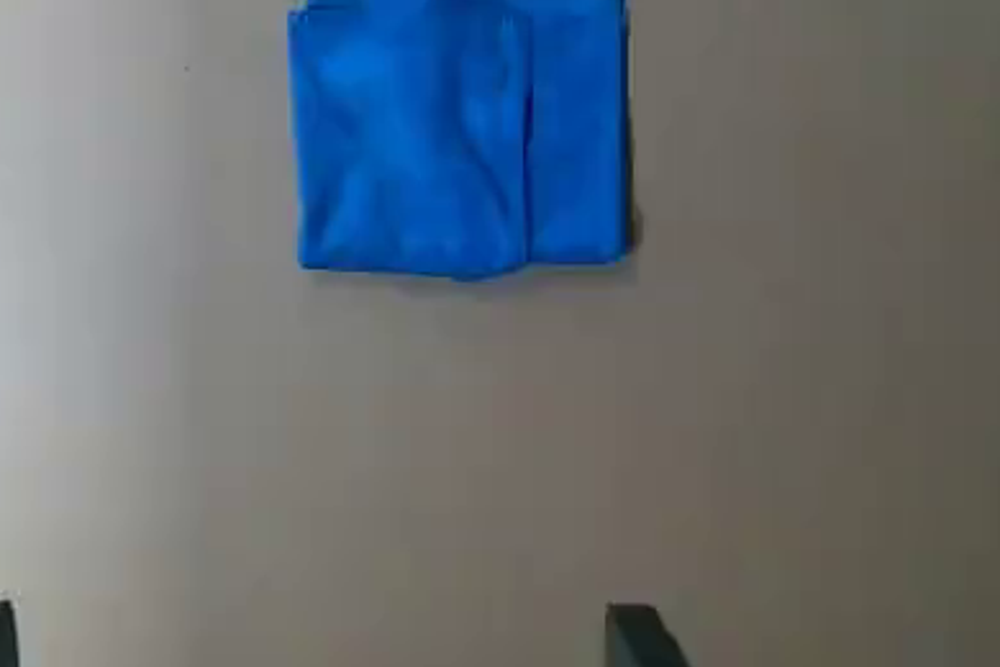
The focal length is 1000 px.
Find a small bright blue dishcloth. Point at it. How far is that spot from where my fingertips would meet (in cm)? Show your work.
Where the fingertips would meet: pixel (318, 614), depth ≈ 15.6 cm
Small bright blue dishcloth: pixel (457, 106), depth ≈ 50.4 cm
Ahead = object depth − fingertip depth = 50.4 − 15.6 = 34.8 cm
Right of the fingertips ≈ 5.2 cm
Down from the fingertips ≈ -13.5 cm
Straight-line distance = √(ahead² + right² + down²) = √(34.8² + 5.2² + (-13.5)²) = 37.7 cm
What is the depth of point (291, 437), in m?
0.55
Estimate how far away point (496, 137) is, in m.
0.51
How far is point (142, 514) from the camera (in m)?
0.57
